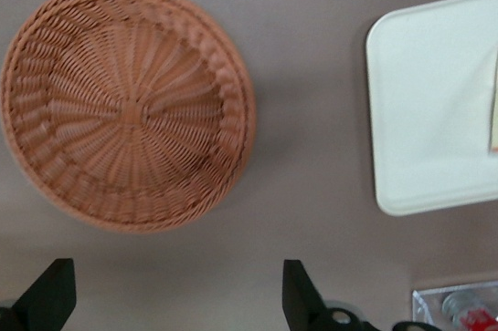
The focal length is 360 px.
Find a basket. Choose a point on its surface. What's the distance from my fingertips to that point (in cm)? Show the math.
Where the fingertips would meet: at (181, 264), depth ~ 16.3 cm
Basket: at (126, 105), depth ~ 43.5 cm
Ahead = object depth - fingertip depth = 43.5 - 16.3 = 27.2 cm
Right of the fingertips ~ -8.8 cm
Down from the fingertips ~ -10.9 cm
Total distance = sqrt(ahead**2 + right**2 + down**2) = sqrt(27.2**2 + (-8.8)**2 + (-10.9)**2) = 30.6 cm
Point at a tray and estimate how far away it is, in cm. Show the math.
Location: (429, 119)
Edges: (431, 3), (431, 210)
Span in the image = 210 - 3 = 207 px
Physical span ~ 26.8 cm
Distance = focal length * physical span / span in the image = 360 * 26.8 / 207 = 46.6 cm
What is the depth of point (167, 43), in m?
0.411
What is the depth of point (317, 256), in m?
0.521
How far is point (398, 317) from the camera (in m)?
0.556
